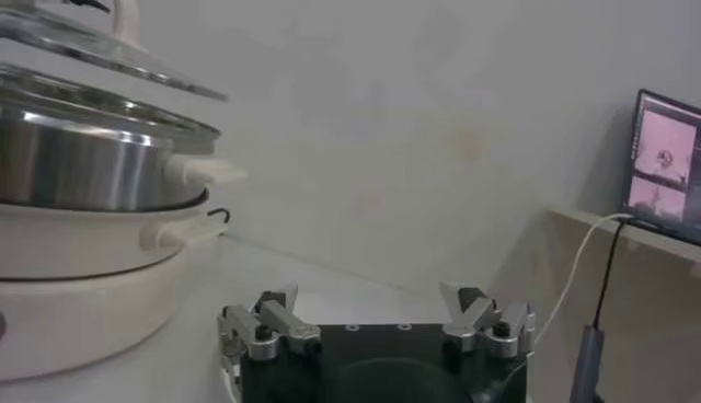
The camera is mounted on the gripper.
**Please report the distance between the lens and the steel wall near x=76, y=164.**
24.5 centimetres

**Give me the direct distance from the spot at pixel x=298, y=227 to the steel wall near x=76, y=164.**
47.5 centimetres

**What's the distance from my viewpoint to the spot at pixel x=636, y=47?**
69.7 centimetres

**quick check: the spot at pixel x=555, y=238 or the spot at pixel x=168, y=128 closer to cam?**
The spot at pixel x=168, y=128

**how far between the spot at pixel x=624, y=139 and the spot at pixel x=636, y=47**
17.5 centimetres

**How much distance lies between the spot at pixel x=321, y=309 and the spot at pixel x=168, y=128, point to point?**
33.8 centimetres

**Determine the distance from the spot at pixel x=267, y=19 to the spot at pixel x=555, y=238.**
67.8 centimetres

